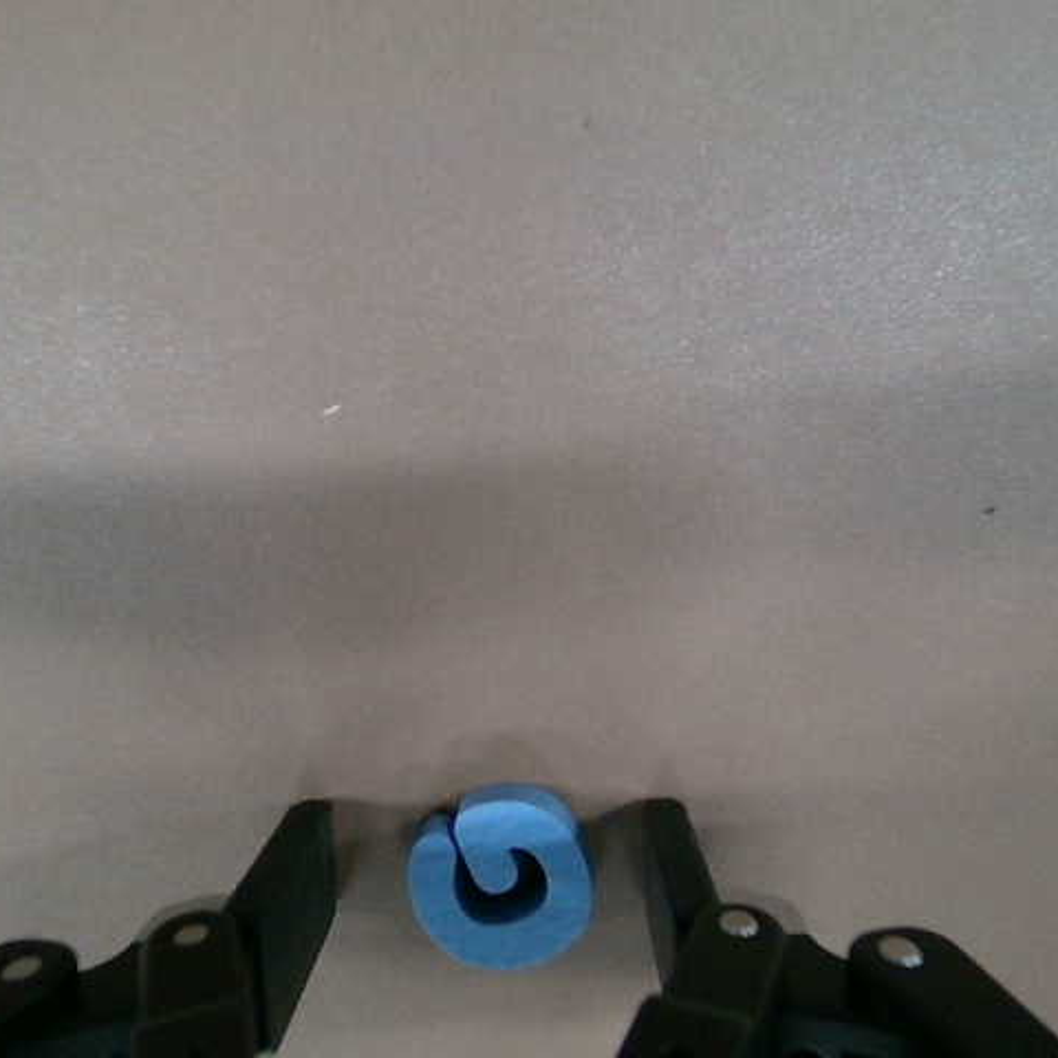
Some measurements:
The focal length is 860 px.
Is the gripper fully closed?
No, it's open.
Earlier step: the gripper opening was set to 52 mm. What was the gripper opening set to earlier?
The gripper opening was set to 52 mm.
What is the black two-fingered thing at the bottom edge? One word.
Gripper
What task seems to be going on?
The gripper seems to be about to pick up a blue curled object from a plain surface.
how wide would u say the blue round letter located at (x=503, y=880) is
Looks like 3.1cm.
